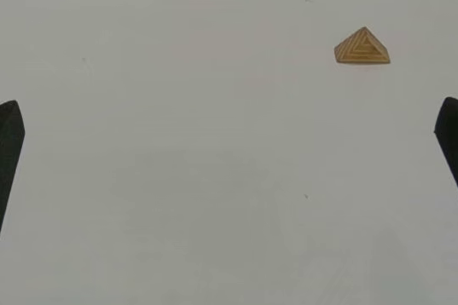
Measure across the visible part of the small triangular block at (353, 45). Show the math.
Physical span ≈ 4.1 cm
Opposite edges: (337, 45), (383, 45)
Span in pixels = 383 - 337 = 46 px
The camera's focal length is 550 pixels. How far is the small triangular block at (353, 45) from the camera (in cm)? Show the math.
Distance from the camera = focal length * physical span / span in pixels = 550 * 4.1 / 46 = 49.0 cm
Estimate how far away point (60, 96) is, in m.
0.48
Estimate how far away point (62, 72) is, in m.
0.50
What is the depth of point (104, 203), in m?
0.38
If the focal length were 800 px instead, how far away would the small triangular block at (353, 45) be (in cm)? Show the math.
Distance from the camera = focal length * physical span / span in pixels = 800 * 4.1 / 46 = 71.3 cm
